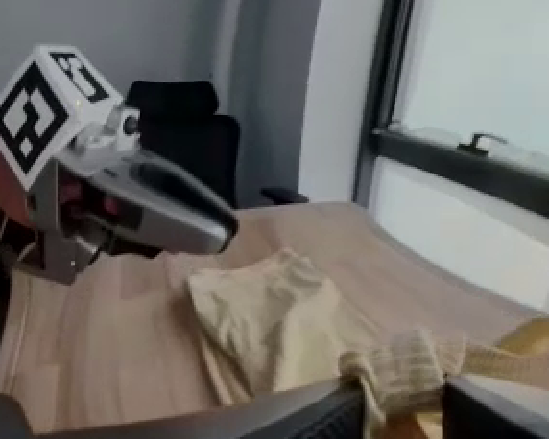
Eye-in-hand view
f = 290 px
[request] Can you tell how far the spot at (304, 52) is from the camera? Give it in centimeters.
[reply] 98.3 cm.
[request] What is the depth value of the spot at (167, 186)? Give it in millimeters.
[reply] 271 mm.
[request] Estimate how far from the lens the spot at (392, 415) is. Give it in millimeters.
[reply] 83 mm.
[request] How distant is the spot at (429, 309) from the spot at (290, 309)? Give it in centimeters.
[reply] 20.3 cm.
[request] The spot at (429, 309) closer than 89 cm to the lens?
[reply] Yep.
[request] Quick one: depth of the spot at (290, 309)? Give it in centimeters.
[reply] 39.9 cm.
